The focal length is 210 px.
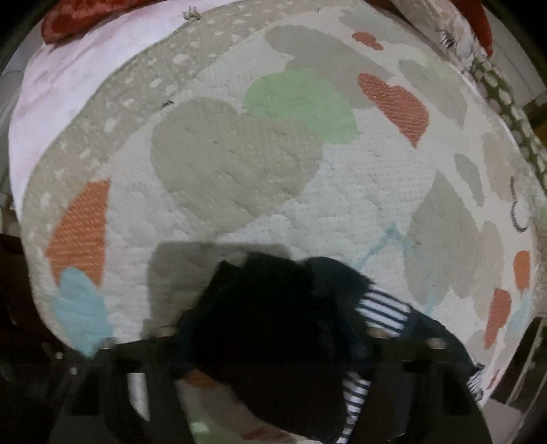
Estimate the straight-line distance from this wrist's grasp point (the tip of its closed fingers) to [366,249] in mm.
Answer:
70

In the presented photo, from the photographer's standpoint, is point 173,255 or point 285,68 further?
point 285,68

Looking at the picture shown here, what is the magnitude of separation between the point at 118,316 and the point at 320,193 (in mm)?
169

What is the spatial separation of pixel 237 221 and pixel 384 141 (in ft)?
0.446

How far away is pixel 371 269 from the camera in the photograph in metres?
0.132

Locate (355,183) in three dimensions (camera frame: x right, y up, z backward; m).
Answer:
(0.060, 0.037, -0.137)

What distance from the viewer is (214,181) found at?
0.131 m

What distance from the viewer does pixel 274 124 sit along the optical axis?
13.9 centimetres

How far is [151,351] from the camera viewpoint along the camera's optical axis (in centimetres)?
6.3

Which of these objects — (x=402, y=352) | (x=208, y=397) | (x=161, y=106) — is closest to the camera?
(x=402, y=352)

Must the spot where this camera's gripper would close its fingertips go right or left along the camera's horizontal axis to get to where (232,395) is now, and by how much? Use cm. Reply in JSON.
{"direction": "left", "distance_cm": 2.8}

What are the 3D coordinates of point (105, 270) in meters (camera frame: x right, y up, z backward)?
(-0.120, -0.025, -0.117)

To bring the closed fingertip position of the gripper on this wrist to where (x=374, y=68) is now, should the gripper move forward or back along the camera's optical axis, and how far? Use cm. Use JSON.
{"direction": "forward", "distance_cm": 2.9}

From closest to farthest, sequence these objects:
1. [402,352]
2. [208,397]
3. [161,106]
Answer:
[402,352], [208,397], [161,106]

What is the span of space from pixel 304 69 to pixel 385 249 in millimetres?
174

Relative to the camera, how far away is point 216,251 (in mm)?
126

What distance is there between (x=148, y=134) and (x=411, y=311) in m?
0.249

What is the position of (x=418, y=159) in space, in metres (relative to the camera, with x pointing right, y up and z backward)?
(0.133, 0.069, -0.146)

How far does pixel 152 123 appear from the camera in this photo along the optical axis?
0.437 ft

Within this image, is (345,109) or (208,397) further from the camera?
(345,109)

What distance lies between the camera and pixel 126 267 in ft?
0.392

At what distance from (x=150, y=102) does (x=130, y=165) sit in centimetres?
6.5

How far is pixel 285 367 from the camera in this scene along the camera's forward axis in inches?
3.68

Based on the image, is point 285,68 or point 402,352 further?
point 285,68

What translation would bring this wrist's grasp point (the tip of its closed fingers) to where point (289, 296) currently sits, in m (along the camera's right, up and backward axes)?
(0.009, 0.004, 0.019)

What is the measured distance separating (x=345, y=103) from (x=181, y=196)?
0.502 ft

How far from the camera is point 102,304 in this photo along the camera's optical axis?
0.114m
